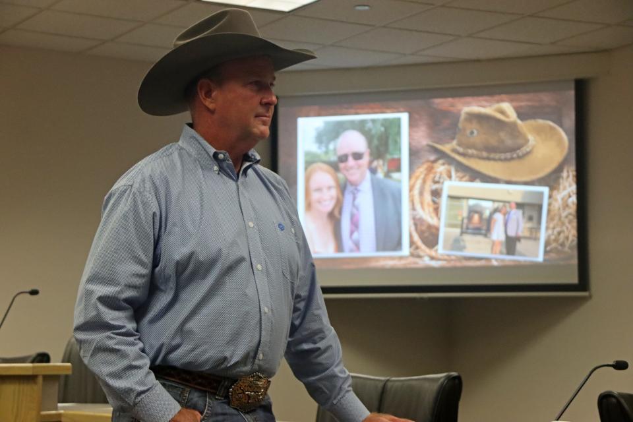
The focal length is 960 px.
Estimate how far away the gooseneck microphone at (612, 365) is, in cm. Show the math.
Edge pixels: (552, 421), (626, 360)
Actual span parallel to the image plane ~ 36.2 cm
Span in pixels = sqrt((626 - 552)**2 + (421 - 360)**2) = 96 px
Depth = focal length * actual span / span in pixels = 960 * 36.2 / 96 = 362.0 cm
